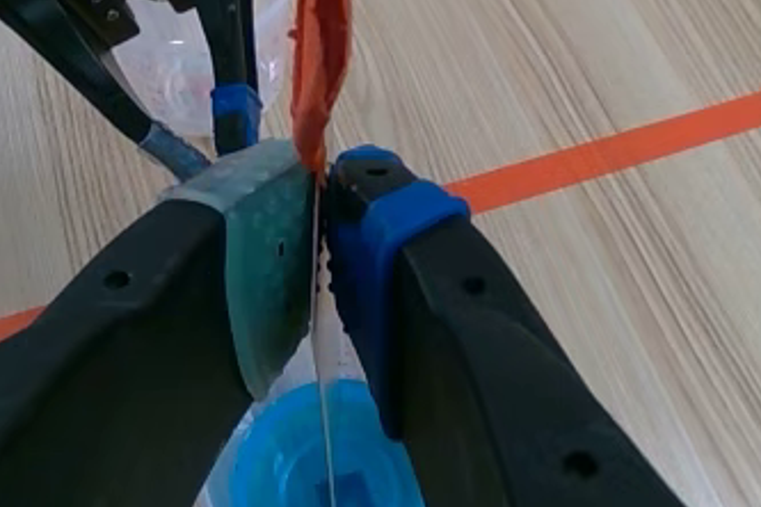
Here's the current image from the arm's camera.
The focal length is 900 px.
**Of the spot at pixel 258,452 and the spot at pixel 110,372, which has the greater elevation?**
the spot at pixel 110,372

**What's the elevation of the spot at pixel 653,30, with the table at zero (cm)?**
0.0 cm

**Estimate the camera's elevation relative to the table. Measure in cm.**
38.7 cm

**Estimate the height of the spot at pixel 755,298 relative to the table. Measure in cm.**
0.0 cm

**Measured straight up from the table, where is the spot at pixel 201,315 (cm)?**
29.5 cm

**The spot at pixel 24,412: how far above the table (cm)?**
31.6 cm

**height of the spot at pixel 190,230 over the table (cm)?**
29.9 cm

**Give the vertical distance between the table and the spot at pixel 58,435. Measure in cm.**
31.2 cm

